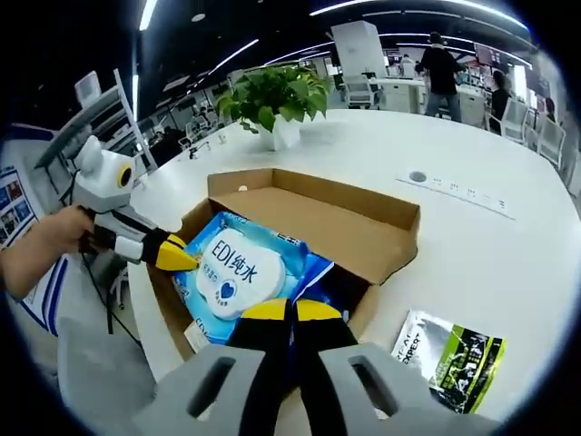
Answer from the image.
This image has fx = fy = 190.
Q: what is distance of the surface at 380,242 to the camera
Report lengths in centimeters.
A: Depth: 19.9 centimeters.
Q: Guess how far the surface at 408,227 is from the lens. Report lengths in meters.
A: I'd estimate 0.234 meters.
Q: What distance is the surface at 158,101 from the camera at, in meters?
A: I'd estimate 4.470 meters.
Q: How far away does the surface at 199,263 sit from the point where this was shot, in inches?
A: Its depth is about 7.3 inches.
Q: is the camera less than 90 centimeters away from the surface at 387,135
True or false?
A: True
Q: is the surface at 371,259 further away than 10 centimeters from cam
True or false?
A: True
